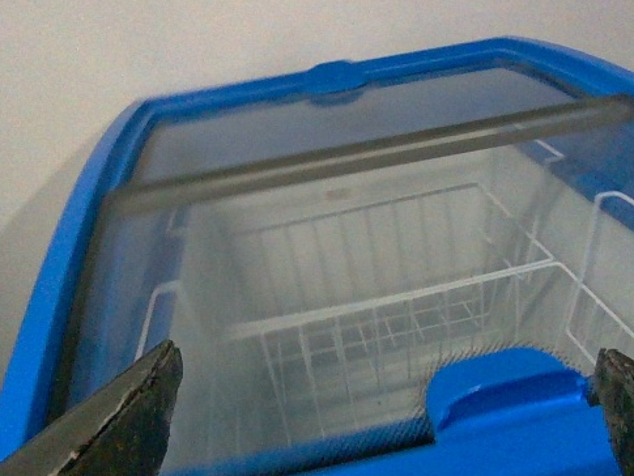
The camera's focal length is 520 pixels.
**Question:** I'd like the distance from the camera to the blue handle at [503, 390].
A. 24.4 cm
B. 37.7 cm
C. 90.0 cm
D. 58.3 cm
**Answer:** A. 24.4 cm

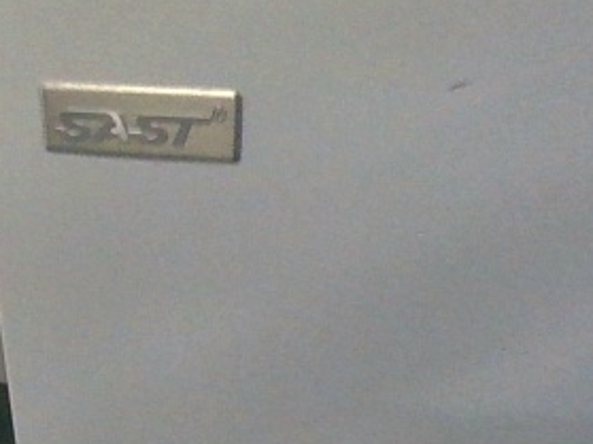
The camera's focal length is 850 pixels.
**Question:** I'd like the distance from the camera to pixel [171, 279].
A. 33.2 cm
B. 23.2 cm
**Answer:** A. 33.2 cm

